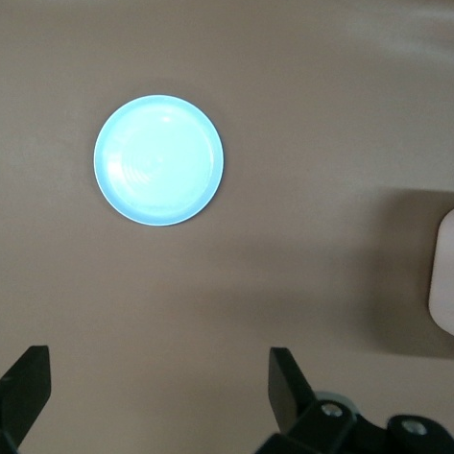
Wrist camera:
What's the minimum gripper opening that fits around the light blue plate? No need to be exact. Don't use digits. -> Eighteen centimetres
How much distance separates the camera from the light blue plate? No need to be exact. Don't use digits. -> Fifty-four centimetres
